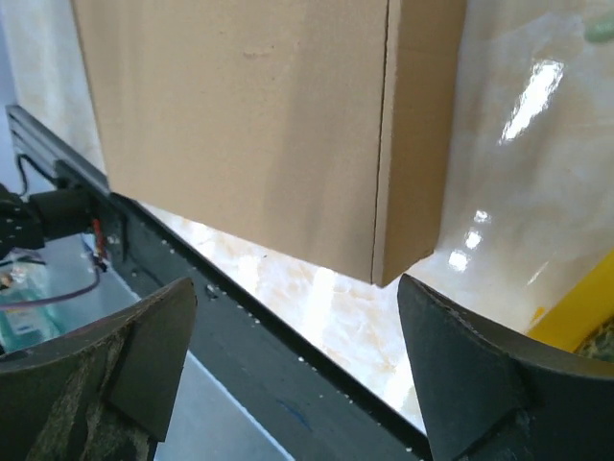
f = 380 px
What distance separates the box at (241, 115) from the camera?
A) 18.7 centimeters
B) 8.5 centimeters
A)
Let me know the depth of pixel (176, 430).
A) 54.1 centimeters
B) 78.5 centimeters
A)
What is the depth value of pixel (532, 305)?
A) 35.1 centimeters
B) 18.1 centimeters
B)
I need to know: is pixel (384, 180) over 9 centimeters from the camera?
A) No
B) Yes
B)
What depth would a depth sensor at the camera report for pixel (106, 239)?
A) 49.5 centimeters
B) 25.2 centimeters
A)
